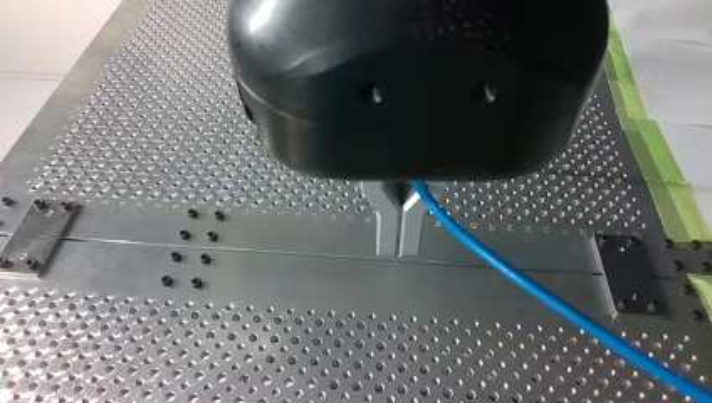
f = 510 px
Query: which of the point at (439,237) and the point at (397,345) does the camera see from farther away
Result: the point at (439,237)
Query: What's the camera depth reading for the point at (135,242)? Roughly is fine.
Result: 22 inches
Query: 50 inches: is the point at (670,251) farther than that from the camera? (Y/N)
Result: N
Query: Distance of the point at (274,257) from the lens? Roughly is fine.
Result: 21 inches
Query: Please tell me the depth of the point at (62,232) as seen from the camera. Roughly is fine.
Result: 22 inches
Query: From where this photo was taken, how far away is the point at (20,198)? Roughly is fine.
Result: 23 inches
